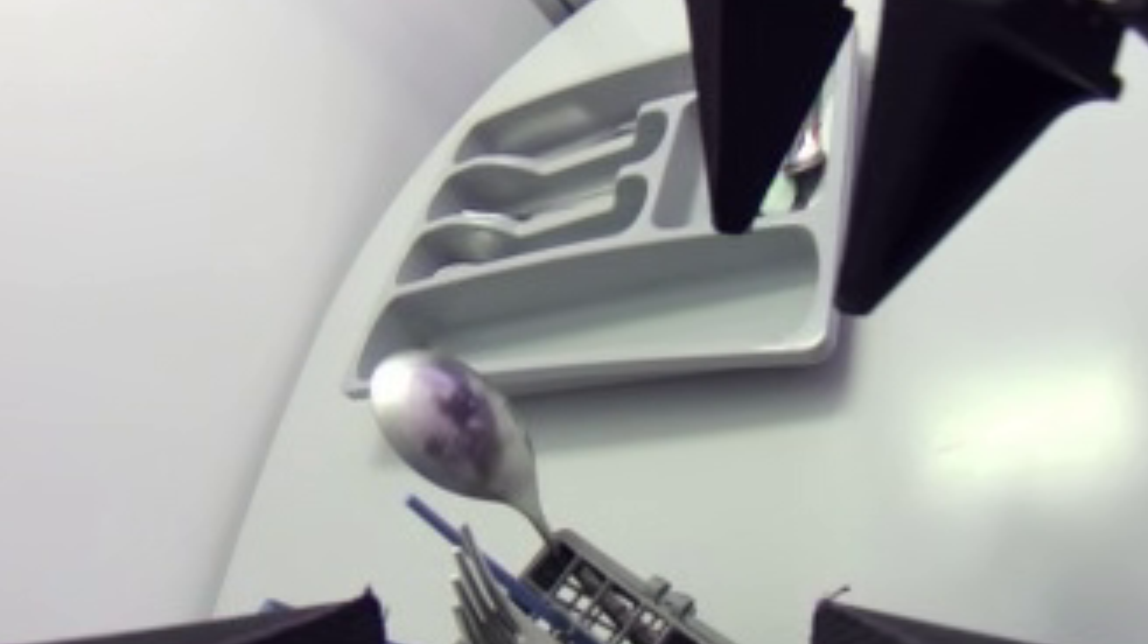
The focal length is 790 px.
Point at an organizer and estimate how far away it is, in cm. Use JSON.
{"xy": [575, 281], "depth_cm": 50.8}
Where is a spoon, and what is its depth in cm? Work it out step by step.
Pixel: (453, 425)
Endpoints: (376, 374), (533, 479)
Size in the image = √((533 − 376)² + (479 − 374)²) = 189 px
Real size ≈ 6.2 cm
Depth = focal length × real size ÷ size in the image = 790 × 6.2 ÷ 189 = 25.9 cm
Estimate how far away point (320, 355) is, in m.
0.74
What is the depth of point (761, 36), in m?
0.20
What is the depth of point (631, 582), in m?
0.25
